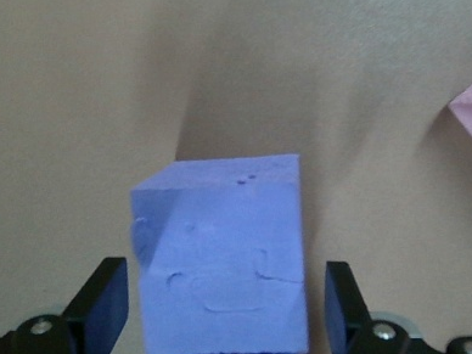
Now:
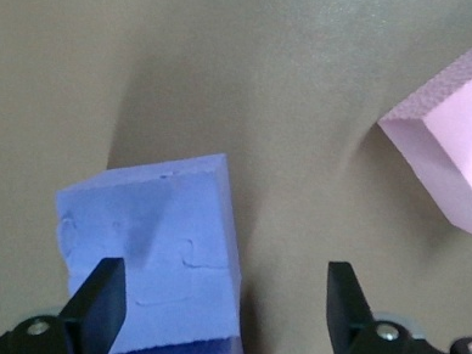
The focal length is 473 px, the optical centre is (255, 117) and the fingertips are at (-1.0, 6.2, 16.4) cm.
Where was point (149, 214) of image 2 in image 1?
[223, 220]
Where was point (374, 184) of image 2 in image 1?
[444, 171]
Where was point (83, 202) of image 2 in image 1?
[157, 202]
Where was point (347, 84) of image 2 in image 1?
[414, 64]
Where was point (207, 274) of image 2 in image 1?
[280, 287]
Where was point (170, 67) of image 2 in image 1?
[228, 50]
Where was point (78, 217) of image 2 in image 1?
[152, 216]
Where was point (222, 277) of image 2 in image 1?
[294, 292]
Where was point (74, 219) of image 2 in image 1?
[148, 218]
